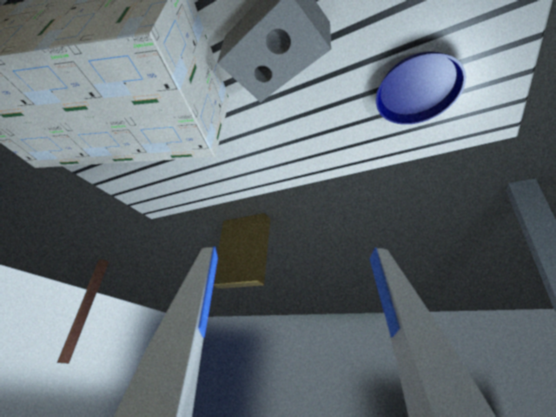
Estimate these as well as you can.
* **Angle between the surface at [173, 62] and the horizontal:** 90 deg
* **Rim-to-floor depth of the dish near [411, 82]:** 0.01 metres
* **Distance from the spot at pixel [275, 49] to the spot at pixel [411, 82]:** 0.13 metres
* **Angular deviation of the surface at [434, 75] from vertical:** 90 deg
